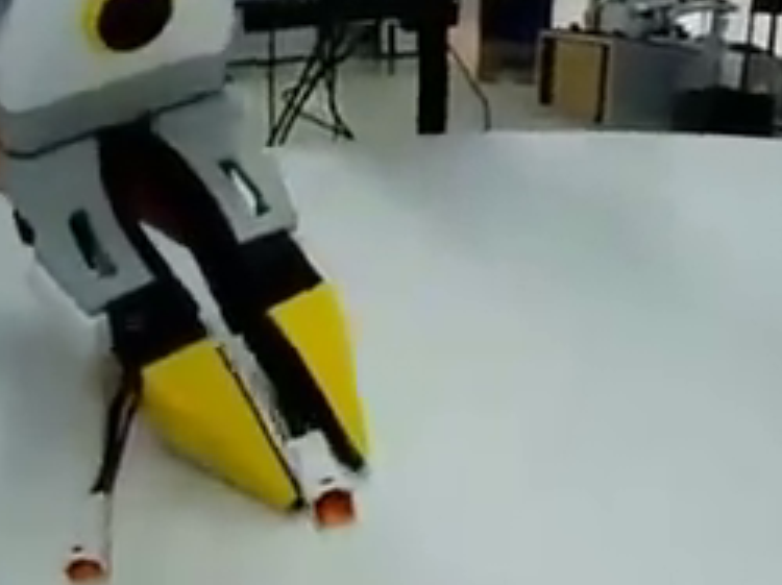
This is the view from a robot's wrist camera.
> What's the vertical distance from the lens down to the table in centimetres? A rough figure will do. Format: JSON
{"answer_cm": 12}
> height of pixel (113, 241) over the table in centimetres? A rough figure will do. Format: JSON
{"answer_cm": 6}
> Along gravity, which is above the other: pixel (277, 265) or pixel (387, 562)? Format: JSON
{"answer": "pixel (277, 265)"}
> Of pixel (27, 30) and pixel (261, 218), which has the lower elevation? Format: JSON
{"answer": "pixel (261, 218)"}
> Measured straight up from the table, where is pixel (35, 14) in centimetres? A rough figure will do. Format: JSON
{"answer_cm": 13}
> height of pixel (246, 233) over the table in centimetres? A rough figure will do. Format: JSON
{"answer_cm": 6}
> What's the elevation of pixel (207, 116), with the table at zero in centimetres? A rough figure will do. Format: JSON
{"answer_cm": 9}
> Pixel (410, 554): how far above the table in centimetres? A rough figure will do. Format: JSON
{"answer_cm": 0}
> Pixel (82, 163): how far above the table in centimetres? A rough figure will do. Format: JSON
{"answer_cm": 8}
